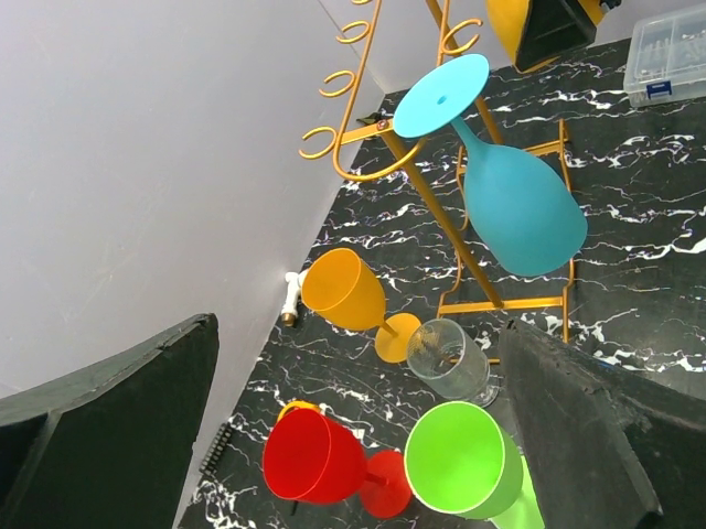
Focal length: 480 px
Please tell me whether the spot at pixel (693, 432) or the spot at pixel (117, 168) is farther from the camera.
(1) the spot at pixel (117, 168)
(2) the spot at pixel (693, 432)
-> (1) the spot at pixel (117, 168)
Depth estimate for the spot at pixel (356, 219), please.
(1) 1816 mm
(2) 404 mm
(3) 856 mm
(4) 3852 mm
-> (3) 856 mm
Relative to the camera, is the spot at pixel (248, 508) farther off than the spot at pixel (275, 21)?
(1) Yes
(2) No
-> (2) No
